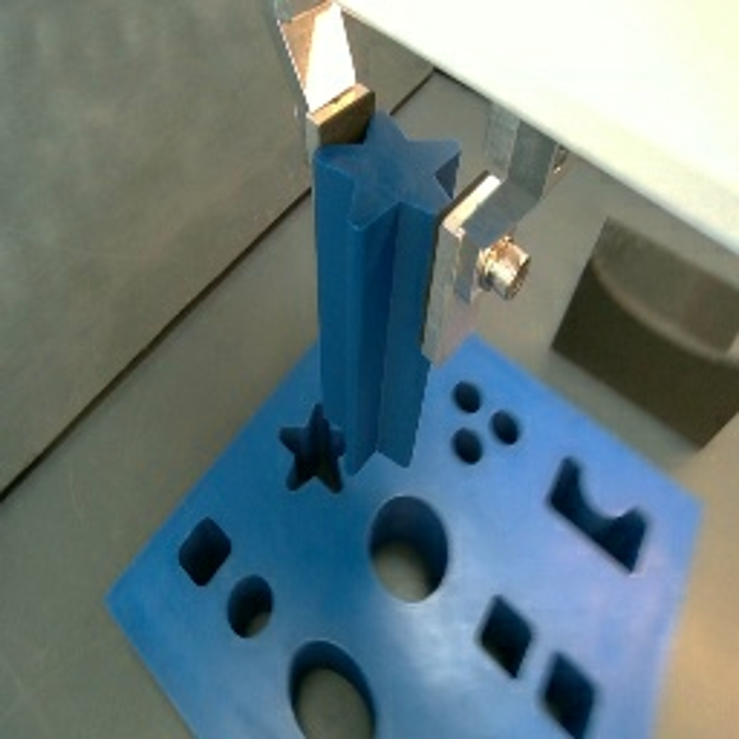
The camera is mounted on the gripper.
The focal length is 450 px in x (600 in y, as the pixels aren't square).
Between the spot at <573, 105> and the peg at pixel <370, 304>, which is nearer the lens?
The spot at <573, 105>
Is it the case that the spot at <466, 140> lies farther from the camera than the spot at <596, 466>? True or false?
True
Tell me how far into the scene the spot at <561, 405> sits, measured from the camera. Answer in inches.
Approx. 11.1 inches
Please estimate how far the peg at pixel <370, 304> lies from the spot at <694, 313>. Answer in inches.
Approx. 14.4 inches
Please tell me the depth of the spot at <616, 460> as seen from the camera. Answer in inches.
Approx. 10.4 inches
